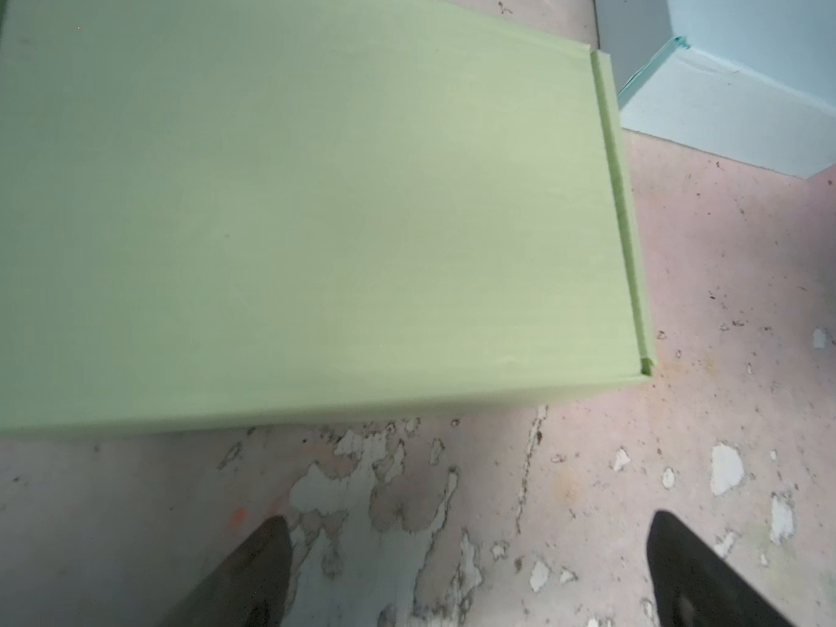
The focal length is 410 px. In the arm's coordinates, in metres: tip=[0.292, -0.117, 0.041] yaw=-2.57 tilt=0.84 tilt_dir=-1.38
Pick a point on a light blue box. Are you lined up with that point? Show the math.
Light blue box: pixel (734, 38)
Spot straight below the gripper: (418, 509)
Offset right in the image ~ 0.120 m
Offset up in the image ~ 0.169 m
Image right, in the arm's axes = (cos(yaw), sin(yaw)) = (cos(-2.57), sin(-2.57)) = (-0.841, -0.541)
Image up, in the arm's axes = (-sin(yaw), cos(yaw)) = (0.541, -0.841)
Move = offset right * image right + offset up * image up = 0.120 * (-0.841, -0.541) + 0.169 * (0.541, -0.841) = (-0.009, -0.207) m
New position = tip + move = (0.292, -0.117) + (-0.009, -0.207) = (0.283, -0.324) m
Length of the move = sqrt((-0.009)**2 + (-0.207)**2) = 0.207 m
Lined up (within 0.02 m)? 0.207 >= 0.02, so no
